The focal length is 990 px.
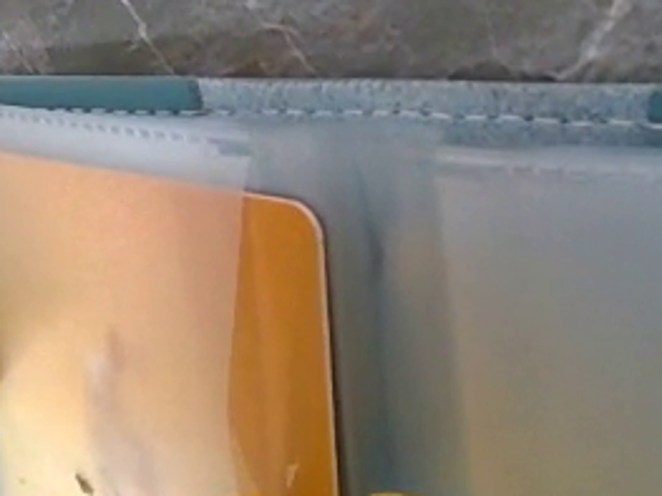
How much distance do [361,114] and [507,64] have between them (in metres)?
0.014

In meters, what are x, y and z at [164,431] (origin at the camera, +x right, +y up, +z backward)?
(-0.018, -0.020, -0.109)

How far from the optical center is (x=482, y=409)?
0.086 metres

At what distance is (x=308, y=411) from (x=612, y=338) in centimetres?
3.0

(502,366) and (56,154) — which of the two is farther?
(56,154)

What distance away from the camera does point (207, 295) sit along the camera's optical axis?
0.098 metres

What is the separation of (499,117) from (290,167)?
0.020 m

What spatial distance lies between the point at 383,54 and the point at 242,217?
2.0cm

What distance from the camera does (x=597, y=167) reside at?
2.95 inches

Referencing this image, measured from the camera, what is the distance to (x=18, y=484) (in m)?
0.131

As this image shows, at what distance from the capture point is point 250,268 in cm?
9.4

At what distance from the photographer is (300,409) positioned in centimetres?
9.5

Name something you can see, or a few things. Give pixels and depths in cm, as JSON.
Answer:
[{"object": "orange credit card", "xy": [295, 328], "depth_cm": 9.2}]

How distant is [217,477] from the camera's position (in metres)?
0.106

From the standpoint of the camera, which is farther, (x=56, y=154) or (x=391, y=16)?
(x=56, y=154)

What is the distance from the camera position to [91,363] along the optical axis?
0.370ft

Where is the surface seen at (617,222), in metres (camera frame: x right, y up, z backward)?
(0.022, 0.002, -0.075)
